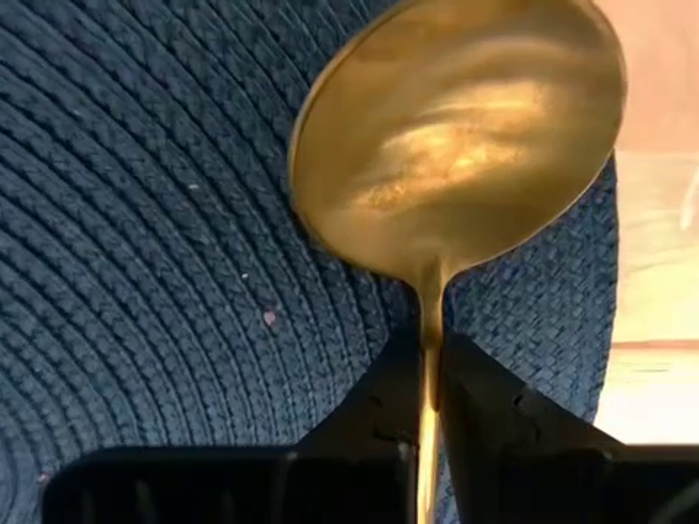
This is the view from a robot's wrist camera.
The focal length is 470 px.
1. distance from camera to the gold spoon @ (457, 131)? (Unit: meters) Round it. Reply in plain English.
About 0.09 metres.
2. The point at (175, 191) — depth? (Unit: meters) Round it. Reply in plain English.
It's 0.09 metres away.
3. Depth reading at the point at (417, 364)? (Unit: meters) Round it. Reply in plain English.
Roughly 0.08 metres.
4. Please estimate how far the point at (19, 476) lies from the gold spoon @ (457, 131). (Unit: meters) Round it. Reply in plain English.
Around 0.13 metres.
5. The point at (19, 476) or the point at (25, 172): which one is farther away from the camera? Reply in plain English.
The point at (19, 476) is more distant.
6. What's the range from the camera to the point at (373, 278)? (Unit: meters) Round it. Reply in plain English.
Its depth is about 0.10 metres.
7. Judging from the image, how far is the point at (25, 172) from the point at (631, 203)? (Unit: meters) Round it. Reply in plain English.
Around 0.12 metres, point to point.
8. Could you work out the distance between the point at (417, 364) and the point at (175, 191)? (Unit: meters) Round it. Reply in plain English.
0.06 metres
